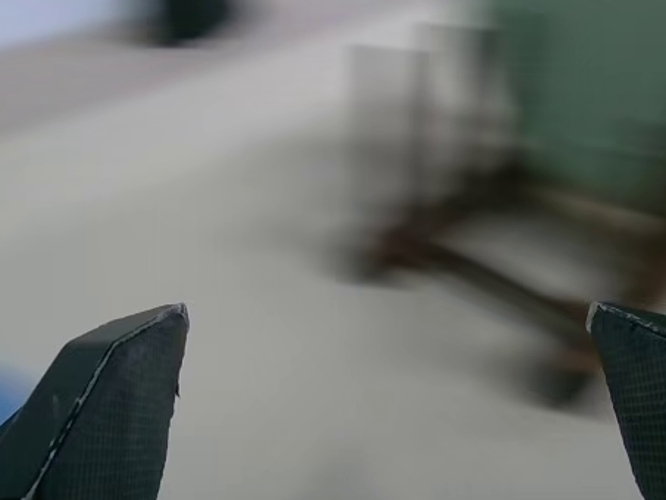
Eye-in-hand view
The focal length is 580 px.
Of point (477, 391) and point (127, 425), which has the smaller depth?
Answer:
point (127, 425)
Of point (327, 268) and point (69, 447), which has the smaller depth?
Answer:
point (69, 447)
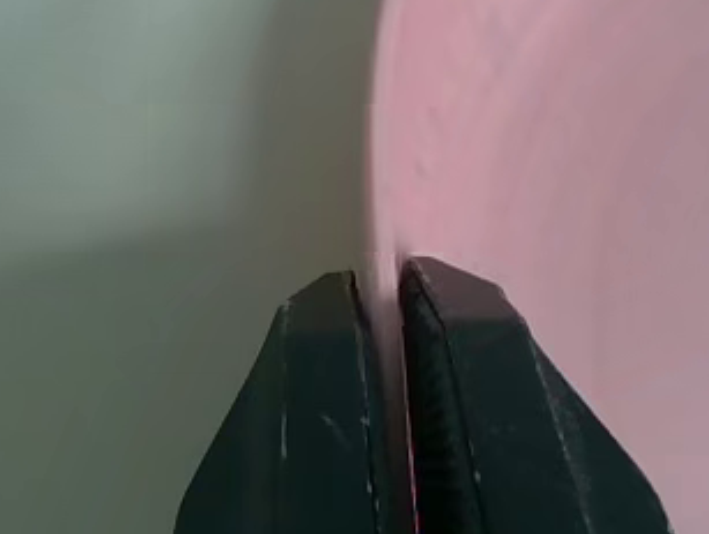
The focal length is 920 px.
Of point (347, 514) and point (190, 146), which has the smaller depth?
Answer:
point (347, 514)
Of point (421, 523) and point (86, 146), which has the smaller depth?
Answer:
point (421, 523)
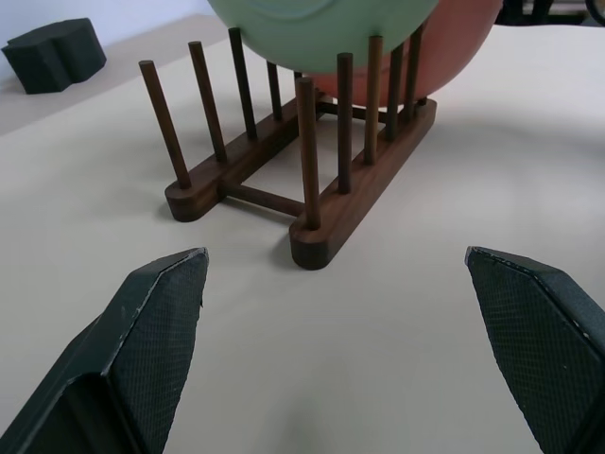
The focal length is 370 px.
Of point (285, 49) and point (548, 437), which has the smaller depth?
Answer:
point (548, 437)
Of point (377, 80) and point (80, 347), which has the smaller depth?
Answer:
point (80, 347)
